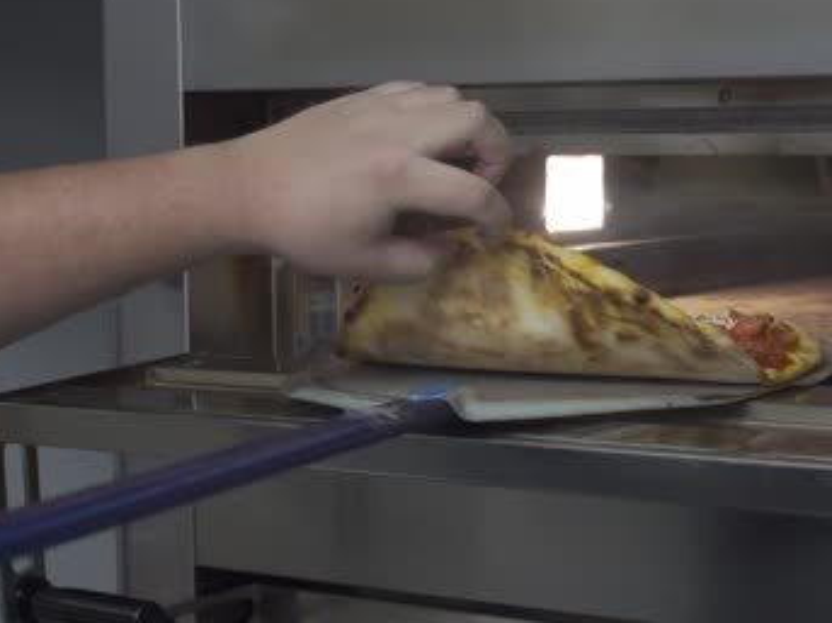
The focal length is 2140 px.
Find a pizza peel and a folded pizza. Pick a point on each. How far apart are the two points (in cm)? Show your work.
Pizza peel: at (532, 391), depth ≈ 121.4 cm
Folded pizza: at (563, 323), depth ≈ 126.4 cm
Difference in the image plane ≈ 4.3 cm
Depth difference = 126.4 − 121.4 = 5.0 cm
Straight-line distance = √(difference in the image plane² + depth difference²) = √(4.3² + 5.0²) = 6.6 cm
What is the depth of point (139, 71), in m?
1.574
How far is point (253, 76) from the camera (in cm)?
152.5
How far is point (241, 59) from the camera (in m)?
1.532
